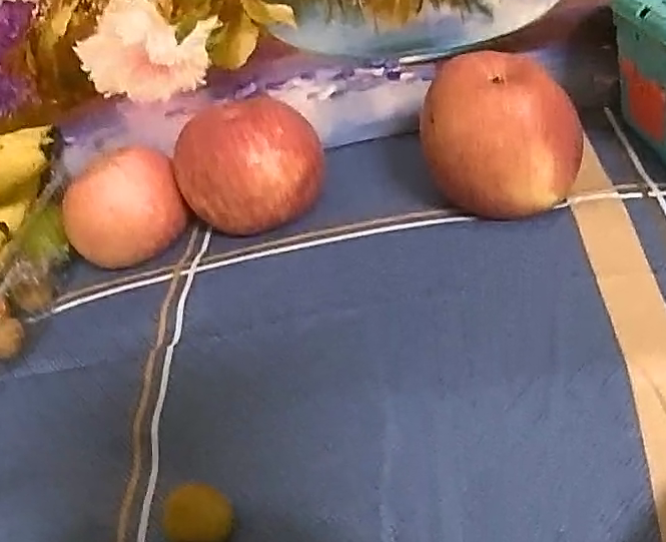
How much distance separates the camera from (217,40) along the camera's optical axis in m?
0.334

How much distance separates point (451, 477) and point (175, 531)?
0.327 feet

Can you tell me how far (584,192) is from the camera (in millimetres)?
281

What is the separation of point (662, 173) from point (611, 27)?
93 mm

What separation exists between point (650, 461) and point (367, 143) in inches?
9.62

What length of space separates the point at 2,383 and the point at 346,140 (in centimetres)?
24.4

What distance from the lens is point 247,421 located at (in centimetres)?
24.0

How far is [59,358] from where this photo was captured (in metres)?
0.308

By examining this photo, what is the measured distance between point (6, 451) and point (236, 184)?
17.9 cm

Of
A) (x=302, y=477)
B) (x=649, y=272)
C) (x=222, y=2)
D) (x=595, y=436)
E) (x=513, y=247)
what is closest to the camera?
(x=595, y=436)

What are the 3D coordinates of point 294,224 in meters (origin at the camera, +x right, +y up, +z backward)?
(-0.020, 0.024, -0.323)

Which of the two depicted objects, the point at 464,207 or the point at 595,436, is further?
the point at 464,207

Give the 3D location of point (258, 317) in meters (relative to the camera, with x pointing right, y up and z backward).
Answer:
(-0.034, -0.021, -0.280)

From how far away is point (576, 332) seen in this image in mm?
224

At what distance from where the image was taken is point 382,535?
0.625 feet

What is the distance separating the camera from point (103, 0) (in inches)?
12.54

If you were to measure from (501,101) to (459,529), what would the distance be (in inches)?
6.86

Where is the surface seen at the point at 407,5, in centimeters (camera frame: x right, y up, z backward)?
(4.0, 14.9, -31.6)

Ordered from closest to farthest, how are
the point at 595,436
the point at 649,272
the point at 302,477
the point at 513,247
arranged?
the point at 595,436 < the point at 302,477 < the point at 649,272 < the point at 513,247

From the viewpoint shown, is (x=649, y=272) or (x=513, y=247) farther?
(x=513, y=247)

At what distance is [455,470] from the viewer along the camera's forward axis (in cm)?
19.9

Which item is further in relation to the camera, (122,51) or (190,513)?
(122,51)

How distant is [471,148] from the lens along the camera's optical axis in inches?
10.16
